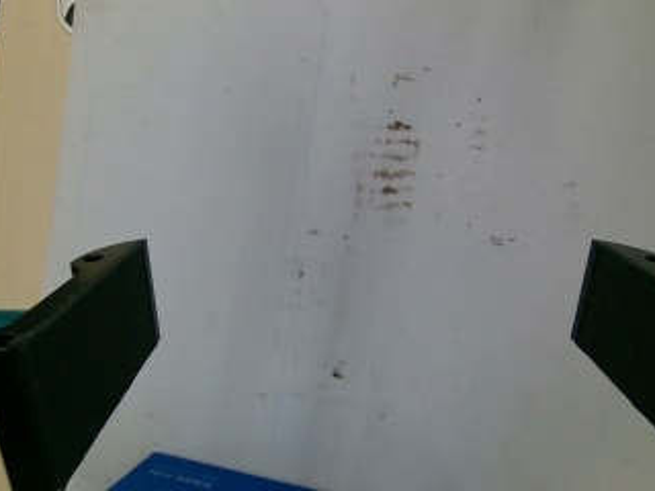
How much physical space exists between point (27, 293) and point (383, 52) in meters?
0.344

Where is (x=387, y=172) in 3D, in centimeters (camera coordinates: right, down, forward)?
(4.2, -5.1, 31.3)

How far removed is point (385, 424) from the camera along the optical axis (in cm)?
31.2

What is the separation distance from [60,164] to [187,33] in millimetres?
145

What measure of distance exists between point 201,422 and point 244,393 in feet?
0.136

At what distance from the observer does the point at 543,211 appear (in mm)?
297

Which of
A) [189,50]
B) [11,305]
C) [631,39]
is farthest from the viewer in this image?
[11,305]

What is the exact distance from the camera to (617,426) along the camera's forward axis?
290 millimetres

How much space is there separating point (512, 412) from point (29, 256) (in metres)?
0.395

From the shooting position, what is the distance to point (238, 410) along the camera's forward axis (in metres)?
0.329

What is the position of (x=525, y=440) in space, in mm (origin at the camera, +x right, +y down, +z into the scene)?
(133, 132, 298)

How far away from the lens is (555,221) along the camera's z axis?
29.6cm

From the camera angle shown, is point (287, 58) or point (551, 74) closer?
point (551, 74)

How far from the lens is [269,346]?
325mm

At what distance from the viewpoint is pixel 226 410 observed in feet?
1.084

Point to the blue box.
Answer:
[199, 477]

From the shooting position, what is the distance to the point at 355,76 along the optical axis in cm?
31.7

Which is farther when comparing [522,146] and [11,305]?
[11,305]
